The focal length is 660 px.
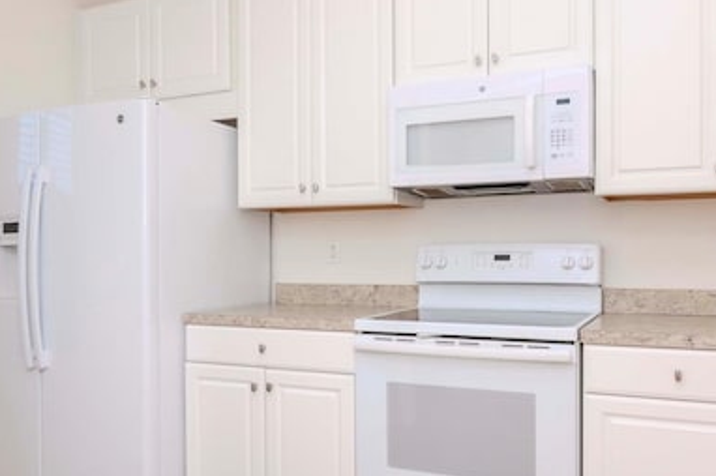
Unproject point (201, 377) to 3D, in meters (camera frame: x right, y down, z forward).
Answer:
(-0.61, 0.55, 2.66)

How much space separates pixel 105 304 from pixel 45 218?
46 centimetres

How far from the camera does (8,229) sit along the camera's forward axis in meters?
2.86

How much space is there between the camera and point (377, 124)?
262cm

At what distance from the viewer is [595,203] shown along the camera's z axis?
8.32ft

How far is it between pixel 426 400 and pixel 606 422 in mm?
577

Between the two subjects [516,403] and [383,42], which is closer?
[516,403]

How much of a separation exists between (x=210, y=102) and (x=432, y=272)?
1.25 meters

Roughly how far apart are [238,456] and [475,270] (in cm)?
117

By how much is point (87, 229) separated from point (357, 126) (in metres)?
1.12

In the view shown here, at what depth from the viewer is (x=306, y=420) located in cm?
244

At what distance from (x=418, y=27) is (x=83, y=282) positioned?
163cm

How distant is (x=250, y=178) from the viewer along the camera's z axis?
114 inches

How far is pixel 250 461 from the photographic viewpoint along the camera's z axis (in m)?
2.56

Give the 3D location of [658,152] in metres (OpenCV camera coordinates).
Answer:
(1.00, -0.28, 2.13)

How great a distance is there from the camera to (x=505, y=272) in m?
2.60

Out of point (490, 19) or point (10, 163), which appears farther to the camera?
point (10, 163)

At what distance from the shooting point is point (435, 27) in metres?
2.48

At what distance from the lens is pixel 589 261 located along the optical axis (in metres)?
2.45

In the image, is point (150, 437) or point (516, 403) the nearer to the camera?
point (516, 403)

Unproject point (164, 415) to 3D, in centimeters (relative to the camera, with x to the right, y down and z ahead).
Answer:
(-74, 68, 261)
